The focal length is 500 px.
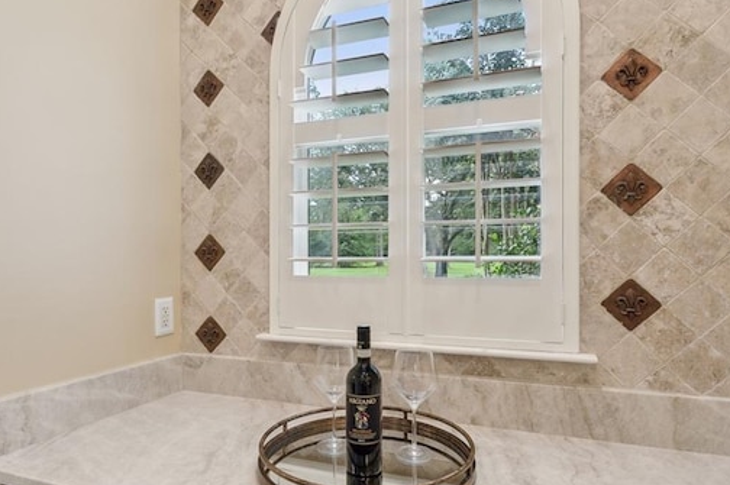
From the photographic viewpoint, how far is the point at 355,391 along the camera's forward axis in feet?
3.33

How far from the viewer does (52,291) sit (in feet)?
4.03

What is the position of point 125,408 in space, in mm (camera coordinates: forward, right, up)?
(1402, -682, -474)

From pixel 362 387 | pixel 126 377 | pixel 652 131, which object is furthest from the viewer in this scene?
pixel 126 377

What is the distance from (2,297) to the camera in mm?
1113

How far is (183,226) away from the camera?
168cm

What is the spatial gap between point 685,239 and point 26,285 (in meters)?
1.54

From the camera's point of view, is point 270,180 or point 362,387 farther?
point 270,180

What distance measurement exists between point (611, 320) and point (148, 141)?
4.61 ft

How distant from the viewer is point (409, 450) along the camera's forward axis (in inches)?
43.5

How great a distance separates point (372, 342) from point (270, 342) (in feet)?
1.13

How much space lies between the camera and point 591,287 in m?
1.24

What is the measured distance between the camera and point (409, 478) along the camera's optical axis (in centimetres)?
97

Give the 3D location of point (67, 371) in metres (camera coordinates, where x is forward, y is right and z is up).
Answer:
(1.26, -0.76, -0.33)

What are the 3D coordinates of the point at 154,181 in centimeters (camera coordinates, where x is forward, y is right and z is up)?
(157, -67, 19)

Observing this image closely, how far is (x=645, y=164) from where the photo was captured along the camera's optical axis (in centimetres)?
120

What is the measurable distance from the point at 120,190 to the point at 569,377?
4.34ft

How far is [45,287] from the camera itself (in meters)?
1.21

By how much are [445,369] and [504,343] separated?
0.58 feet

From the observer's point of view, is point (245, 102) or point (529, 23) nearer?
point (529, 23)

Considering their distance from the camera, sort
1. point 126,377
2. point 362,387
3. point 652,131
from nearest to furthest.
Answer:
point 362,387 < point 652,131 < point 126,377

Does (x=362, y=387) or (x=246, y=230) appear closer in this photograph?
(x=362, y=387)

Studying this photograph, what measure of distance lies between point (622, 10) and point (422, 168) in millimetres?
602
